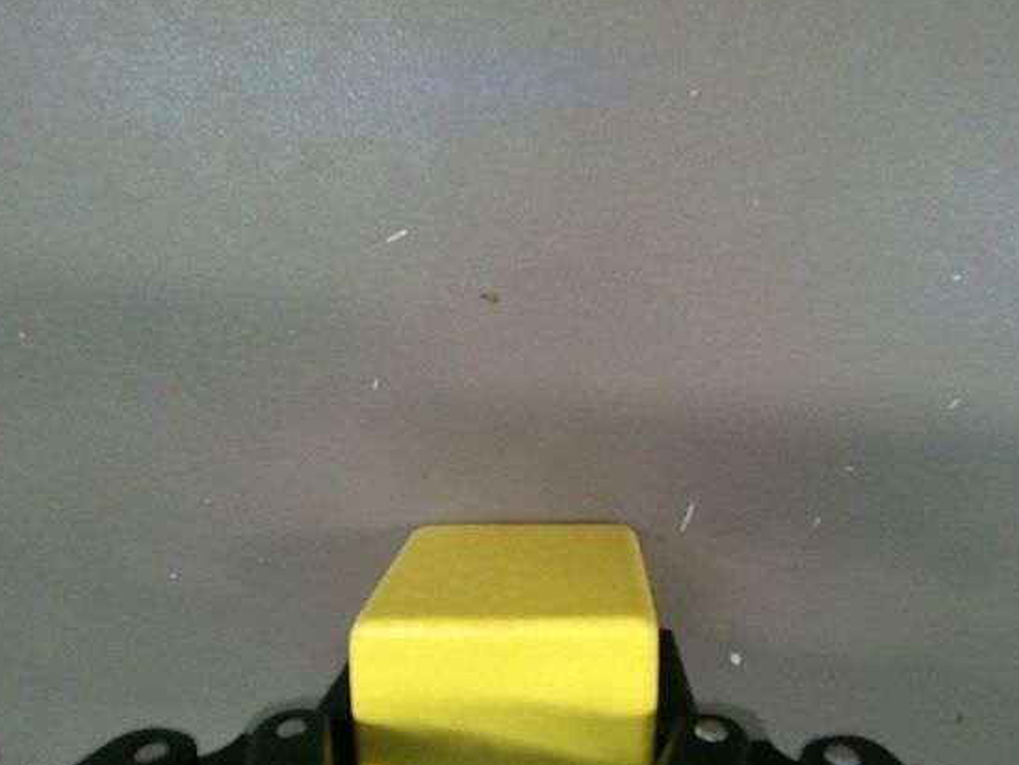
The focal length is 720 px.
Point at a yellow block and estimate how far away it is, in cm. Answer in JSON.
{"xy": [503, 645], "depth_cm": 11.3}
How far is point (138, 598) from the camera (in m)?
0.165
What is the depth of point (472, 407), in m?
0.155
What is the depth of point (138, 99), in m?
0.145
